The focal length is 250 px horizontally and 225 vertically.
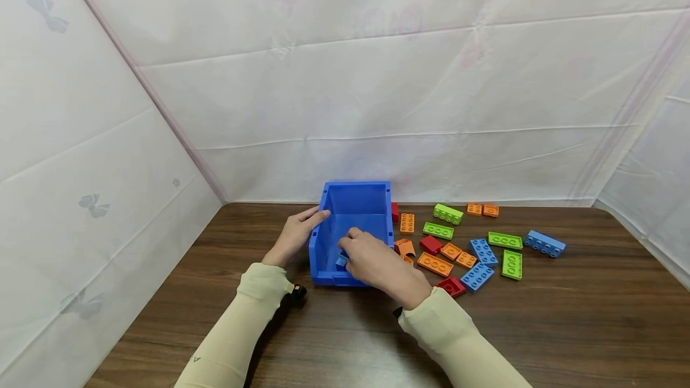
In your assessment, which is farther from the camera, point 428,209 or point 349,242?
point 428,209

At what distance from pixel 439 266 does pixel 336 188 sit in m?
0.29

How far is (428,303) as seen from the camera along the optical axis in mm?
314

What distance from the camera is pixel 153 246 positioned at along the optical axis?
0.51 meters

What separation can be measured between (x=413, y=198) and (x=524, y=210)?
10.84 inches

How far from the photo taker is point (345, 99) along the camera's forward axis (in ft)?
1.68

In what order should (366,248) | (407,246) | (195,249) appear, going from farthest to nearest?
(195,249), (407,246), (366,248)

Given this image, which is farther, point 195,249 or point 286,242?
point 195,249

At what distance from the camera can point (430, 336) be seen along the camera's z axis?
304 millimetres

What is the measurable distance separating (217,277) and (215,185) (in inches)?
11.12

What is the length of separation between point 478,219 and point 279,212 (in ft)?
1.69

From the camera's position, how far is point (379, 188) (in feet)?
1.93

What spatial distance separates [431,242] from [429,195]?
149 millimetres

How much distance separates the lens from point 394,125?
540 mm

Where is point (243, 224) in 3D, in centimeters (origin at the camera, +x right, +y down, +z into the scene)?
(-28.7, 9.2, 66.5)

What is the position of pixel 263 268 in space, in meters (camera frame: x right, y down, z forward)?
(-0.146, 0.137, 0.415)

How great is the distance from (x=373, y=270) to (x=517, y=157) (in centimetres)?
44.9

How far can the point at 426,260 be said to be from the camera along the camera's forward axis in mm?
525

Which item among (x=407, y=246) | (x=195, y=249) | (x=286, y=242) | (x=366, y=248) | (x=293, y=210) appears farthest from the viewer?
(x=293, y=210)

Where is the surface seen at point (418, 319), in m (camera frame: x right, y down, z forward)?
(0.080, 0.171, 0.309)

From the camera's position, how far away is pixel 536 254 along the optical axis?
0.53m

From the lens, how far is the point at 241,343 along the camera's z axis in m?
0.36

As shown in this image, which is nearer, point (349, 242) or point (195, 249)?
point (349, 242)
